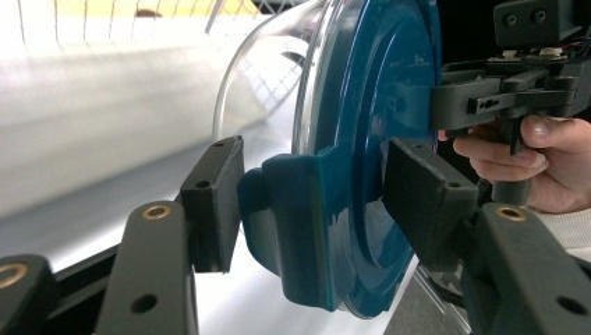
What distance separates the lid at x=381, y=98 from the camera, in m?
about 0.110 metres
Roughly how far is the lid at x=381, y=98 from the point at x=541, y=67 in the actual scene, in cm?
about 15.5 centimetres
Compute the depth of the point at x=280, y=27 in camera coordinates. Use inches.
about 5.6 inches
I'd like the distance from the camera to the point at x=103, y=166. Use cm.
about 26.6 centimetres
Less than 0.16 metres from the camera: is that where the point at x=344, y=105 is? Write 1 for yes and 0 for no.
1
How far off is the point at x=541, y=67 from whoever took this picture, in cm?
about 19.2 centimetres
